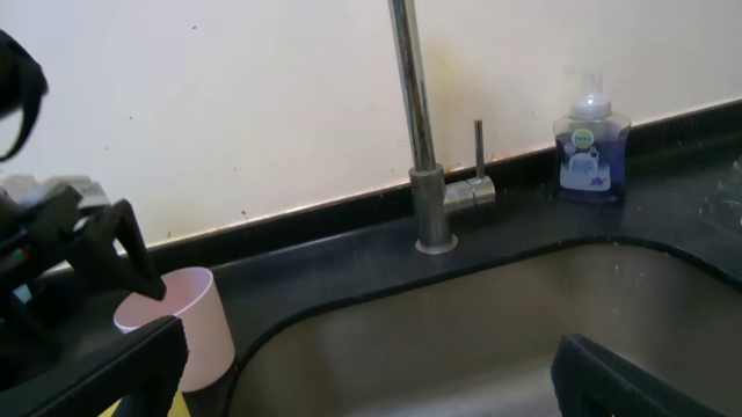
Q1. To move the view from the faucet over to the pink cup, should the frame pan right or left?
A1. Left

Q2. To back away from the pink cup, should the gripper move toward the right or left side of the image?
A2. Right

